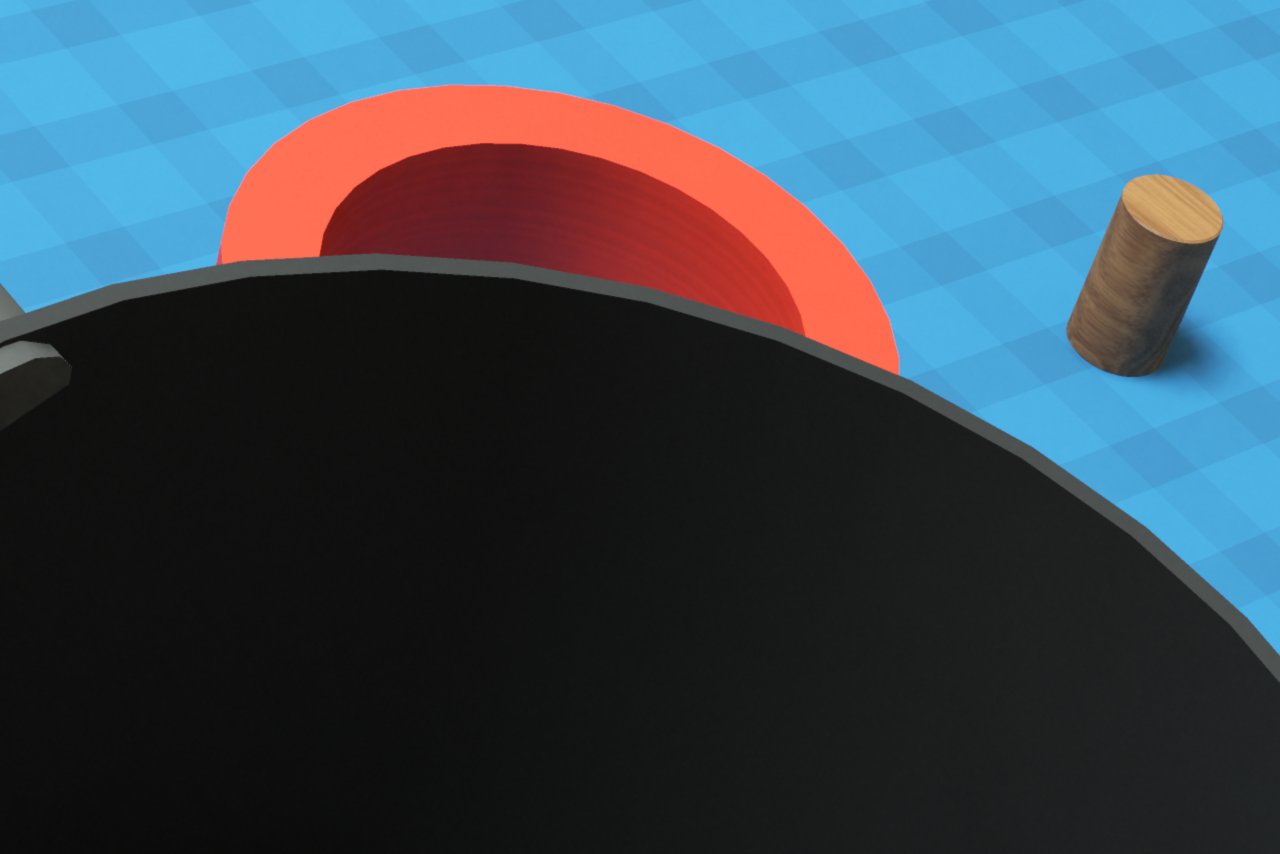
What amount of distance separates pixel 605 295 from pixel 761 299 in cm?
13.1

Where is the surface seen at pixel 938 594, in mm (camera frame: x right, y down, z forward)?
(38, 21, 491)

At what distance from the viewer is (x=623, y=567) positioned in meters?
0.506

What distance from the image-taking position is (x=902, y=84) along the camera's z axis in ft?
2.412

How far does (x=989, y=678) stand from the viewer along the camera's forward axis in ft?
1.615

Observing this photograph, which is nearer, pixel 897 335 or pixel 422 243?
pixel 422 243

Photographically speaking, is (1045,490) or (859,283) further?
(859,283)

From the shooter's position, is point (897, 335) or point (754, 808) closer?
point (754, 808)

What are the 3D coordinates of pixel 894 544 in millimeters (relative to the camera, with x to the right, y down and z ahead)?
(32, 15, 491)

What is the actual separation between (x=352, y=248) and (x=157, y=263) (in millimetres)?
52

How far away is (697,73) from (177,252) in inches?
4.80

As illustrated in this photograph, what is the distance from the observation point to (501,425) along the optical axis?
0.492m

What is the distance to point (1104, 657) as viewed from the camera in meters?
0.478

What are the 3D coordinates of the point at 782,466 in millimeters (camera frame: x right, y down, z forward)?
(18, 5, 491)

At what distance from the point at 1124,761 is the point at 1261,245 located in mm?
262

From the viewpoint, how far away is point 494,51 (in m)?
0.710

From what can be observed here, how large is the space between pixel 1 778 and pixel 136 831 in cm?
3.0

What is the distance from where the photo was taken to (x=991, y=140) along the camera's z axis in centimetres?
72.9

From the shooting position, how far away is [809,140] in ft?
2.342

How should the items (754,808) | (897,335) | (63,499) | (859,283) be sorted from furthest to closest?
1. (897,335)
2. (859,283)
3. (754,808)
4. (63,499)

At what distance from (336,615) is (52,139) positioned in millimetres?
178

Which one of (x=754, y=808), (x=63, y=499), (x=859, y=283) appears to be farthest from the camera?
(x=859, y=283)

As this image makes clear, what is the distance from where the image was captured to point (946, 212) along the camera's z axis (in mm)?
708
